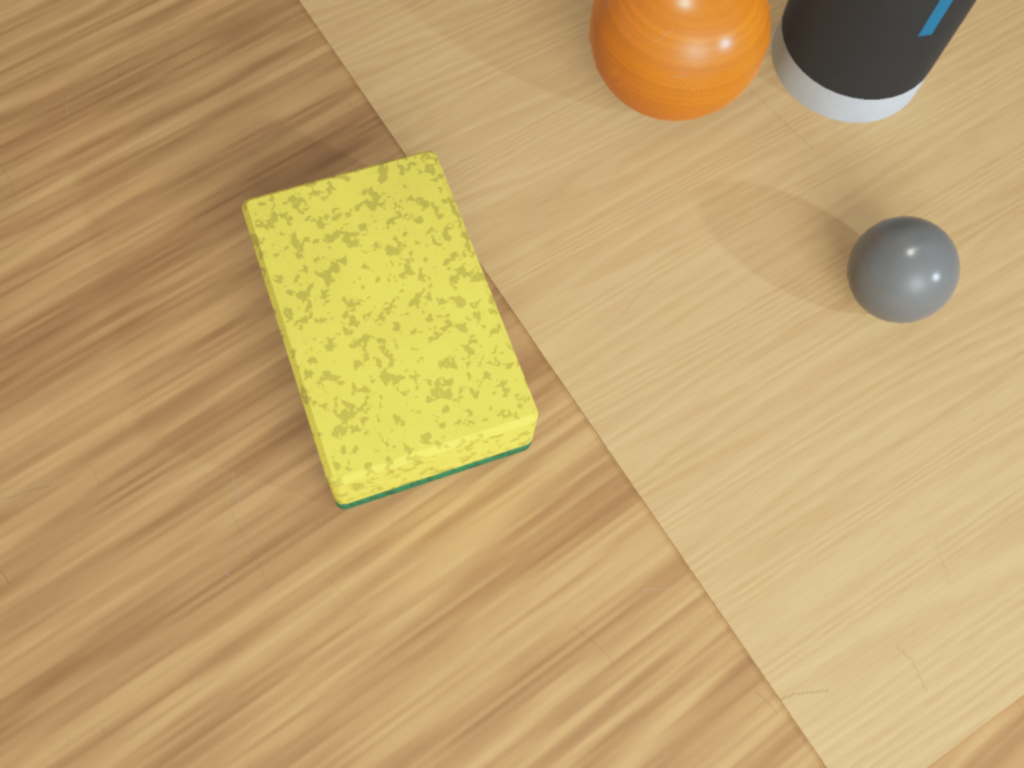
<question>If you stretched a string from the sponge seen at column 390, row 328 straight to the spot at column 177, row 717, how long would it be?
A) 0.140 metres
B) 0.279 metres</question>
<answer>A</answer>
<question>From where this photo was taken, how far away is the spot at column 617, row 228?
A) 1.075 metres
B) 0.664 metres
C) 0.410 metres
D) 0.253 metres</question>
<answer>C</answer>
<question>Can you measure the ball seen at column 903, row 269 to the spot at column 973, row 741?
A) 0.158 metres
B) 0.098 metres</question>
<answer>A</answer>
<question>For this image, determine the depth of the ball seen at column 903, row 269.
A) 0.370 metres
B) 0.197 metres</question>
<answer>A</answer>
<question>How far is the spot at column 339, row 273 from me, looking through this camera?
A) 0.360 metres
B) 1.124 metres
C) 0.636 metres</question>
<answer>A</answer>
